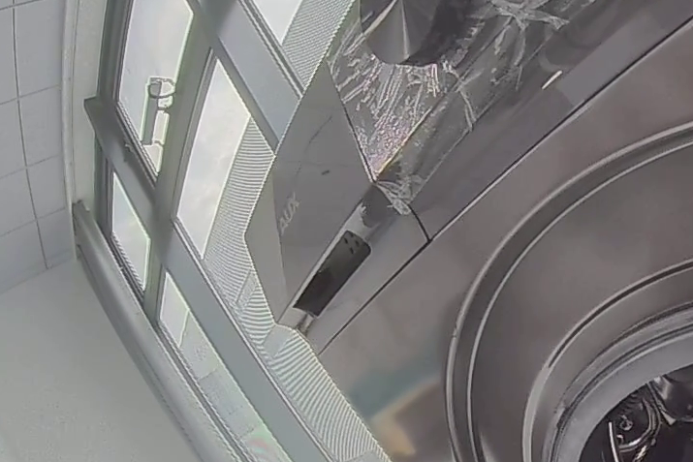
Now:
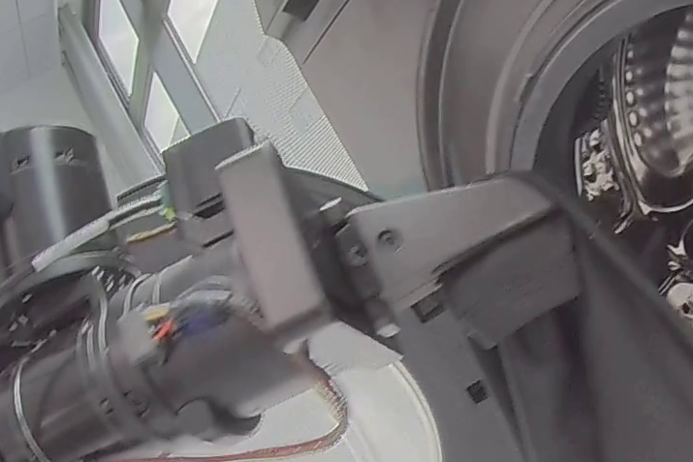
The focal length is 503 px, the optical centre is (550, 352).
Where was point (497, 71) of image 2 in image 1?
[527, 390]
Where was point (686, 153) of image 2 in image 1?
out of view
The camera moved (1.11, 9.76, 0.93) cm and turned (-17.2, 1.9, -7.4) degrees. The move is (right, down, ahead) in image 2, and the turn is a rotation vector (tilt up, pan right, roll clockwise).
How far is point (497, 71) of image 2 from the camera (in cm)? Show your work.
Same point in image 1: (527, 390)
Lens distortion: too large to triangulate
Depth by eye ≈ 26.7 cm
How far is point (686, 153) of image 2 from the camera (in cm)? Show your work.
Same point in image 1: out of view, so can't triangulate
Depth by eye ≈ 53.9 cm
